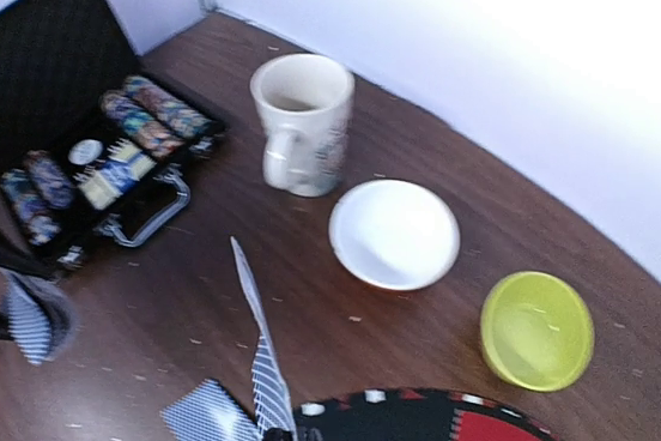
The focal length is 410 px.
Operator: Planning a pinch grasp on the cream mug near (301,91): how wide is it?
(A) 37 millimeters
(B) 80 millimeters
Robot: B
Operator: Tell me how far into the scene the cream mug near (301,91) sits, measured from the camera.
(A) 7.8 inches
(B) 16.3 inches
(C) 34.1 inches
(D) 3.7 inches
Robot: B
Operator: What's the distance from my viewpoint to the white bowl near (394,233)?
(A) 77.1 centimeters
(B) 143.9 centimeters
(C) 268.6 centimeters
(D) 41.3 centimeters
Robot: D
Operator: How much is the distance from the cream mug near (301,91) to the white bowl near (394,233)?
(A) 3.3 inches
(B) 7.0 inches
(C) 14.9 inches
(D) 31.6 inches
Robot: B
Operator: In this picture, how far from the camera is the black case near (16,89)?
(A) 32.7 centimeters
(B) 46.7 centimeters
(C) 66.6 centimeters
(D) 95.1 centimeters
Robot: B
